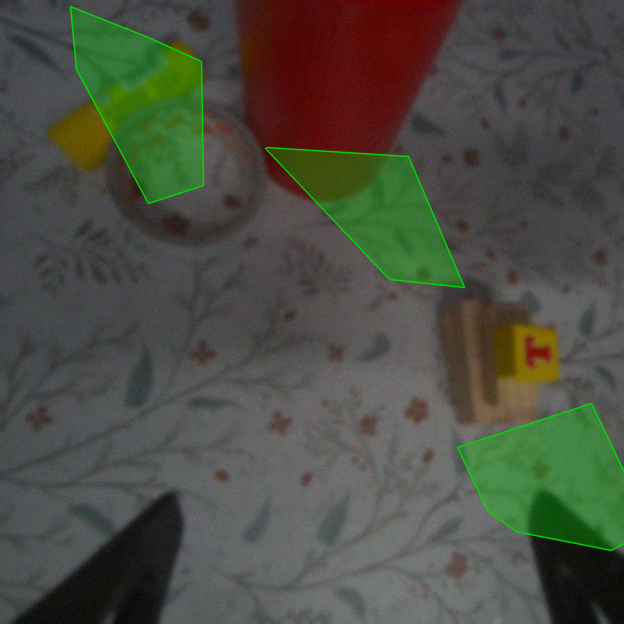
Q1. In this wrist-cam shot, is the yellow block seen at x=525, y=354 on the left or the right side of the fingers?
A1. right

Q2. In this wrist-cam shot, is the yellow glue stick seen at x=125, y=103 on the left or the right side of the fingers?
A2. left

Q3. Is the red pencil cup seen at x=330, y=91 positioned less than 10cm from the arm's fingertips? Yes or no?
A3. no

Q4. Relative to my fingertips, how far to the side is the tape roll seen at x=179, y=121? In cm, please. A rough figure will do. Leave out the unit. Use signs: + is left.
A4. 11

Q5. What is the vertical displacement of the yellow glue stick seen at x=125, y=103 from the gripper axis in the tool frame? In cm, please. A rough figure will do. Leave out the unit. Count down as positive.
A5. -10

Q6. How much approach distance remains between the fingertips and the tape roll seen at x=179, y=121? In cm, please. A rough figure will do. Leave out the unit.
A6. 20

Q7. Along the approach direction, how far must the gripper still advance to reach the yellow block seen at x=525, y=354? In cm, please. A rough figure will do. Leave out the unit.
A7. 11

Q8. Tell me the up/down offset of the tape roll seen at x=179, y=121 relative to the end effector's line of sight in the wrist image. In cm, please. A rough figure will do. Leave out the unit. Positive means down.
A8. -9

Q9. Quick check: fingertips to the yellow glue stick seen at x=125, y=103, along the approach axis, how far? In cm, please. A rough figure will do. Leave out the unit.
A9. 18

